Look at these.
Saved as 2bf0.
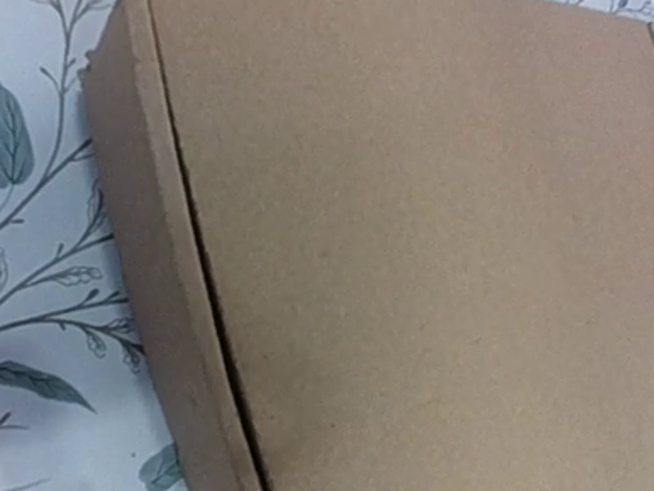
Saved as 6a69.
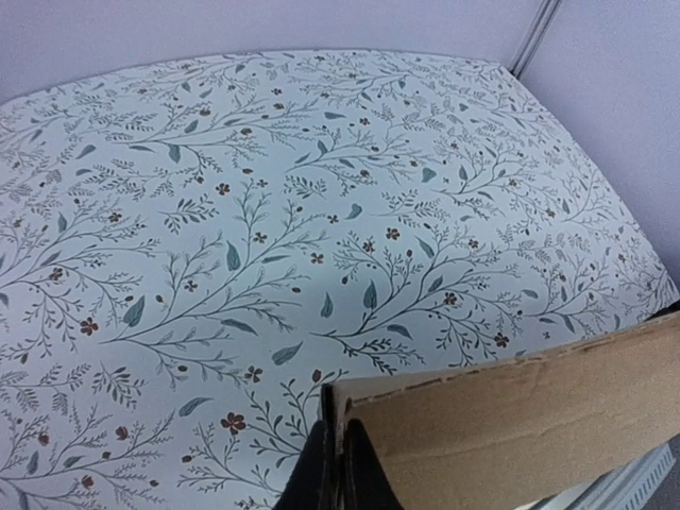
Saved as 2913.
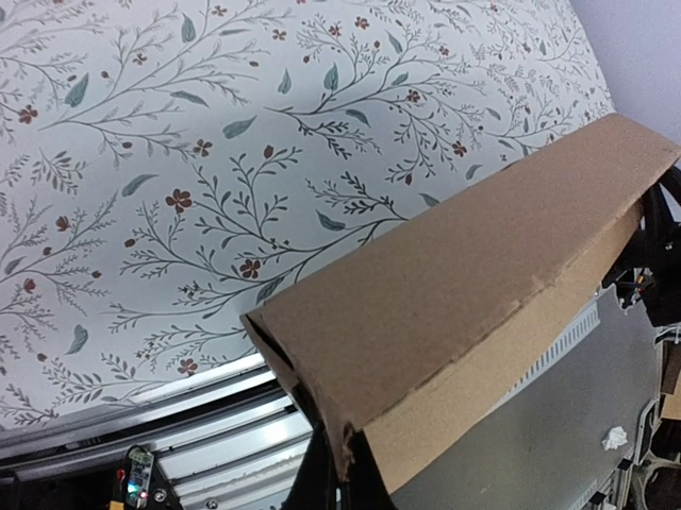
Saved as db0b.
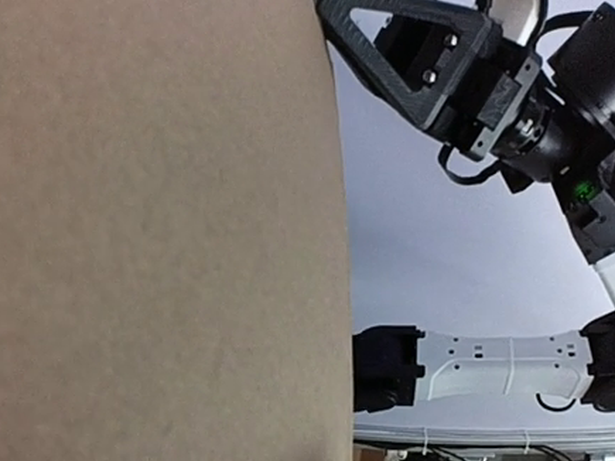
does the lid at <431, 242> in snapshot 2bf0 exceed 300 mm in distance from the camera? No
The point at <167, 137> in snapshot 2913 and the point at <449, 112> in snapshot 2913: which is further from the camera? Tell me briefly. The point at <449, 112> in snapshot 2913 is the farther one.
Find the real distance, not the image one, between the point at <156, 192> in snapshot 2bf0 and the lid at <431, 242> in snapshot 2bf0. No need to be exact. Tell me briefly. Around 70 mm, point to point.
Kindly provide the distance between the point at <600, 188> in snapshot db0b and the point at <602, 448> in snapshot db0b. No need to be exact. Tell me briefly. My estimate is 693 mm.
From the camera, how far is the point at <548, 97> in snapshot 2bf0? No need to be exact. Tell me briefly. 183 mm, roughly.
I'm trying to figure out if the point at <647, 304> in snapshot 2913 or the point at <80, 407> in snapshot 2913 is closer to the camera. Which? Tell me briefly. the point at <647, 304> in snapshot 2913
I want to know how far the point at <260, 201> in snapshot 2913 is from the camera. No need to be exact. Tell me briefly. 283 mm, roughly.
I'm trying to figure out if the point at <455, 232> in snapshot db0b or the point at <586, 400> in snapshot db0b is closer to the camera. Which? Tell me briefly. The point at <586, 400> in snapshot db0b, I think.
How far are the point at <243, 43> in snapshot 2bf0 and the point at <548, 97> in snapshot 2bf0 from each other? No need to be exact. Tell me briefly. The distance is about 112 mm.
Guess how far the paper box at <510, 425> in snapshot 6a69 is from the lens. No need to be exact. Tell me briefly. Roughly 139 mm.
